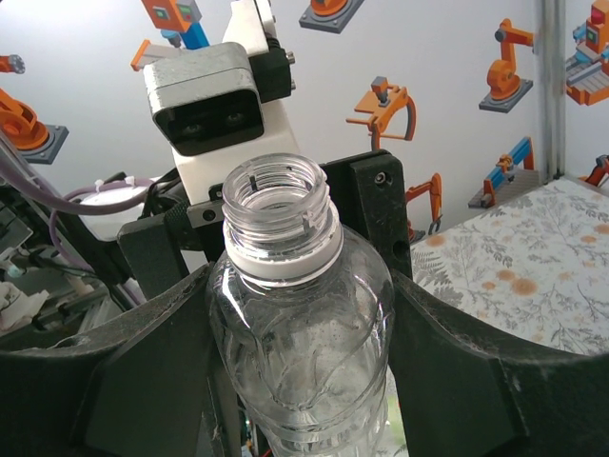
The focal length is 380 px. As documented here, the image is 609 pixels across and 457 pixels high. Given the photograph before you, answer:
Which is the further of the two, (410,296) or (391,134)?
(391,134)

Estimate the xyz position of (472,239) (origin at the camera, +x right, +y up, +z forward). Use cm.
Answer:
(35.3, -2.6, 79.2)

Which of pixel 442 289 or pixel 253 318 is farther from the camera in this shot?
pixel 442 289

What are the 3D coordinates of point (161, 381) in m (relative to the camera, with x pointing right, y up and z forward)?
(-0.033, -0.035, 0.084)

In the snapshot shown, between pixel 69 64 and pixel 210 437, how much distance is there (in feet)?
2.24

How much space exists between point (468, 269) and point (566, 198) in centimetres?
28.5

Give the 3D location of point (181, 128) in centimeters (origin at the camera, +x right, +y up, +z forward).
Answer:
(-5.1, 4.0, 15.1)

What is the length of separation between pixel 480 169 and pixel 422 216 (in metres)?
0.17

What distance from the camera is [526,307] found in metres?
0.61

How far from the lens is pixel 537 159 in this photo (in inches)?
35.29

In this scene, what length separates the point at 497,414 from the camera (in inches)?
2.38

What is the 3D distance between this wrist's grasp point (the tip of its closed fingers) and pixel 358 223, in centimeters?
4.6

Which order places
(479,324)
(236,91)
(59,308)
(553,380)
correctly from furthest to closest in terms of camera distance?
(59,308) → (236,91) → (479,324) → (553,380)

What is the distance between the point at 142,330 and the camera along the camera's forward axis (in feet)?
0.27

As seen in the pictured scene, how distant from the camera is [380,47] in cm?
69.5

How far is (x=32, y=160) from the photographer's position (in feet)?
2.18

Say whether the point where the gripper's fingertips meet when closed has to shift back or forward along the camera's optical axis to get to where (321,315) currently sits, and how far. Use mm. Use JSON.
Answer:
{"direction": "back", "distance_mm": 41}

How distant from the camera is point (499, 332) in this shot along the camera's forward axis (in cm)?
8.3

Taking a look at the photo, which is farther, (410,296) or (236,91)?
(236,91)

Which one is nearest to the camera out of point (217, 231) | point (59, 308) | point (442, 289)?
point (217, 231)

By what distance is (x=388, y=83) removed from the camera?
2.396ft

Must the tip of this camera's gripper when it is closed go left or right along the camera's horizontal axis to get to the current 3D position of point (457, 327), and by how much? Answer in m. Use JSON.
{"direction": "right", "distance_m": 0.037}

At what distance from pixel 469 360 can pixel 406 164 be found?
79.8cm

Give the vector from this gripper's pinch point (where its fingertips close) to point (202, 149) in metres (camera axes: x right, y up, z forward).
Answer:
(-0.046, 0.054, 0.020)

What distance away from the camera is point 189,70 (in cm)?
14.1

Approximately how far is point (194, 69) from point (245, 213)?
0.07m

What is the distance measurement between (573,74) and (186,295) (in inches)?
36.18
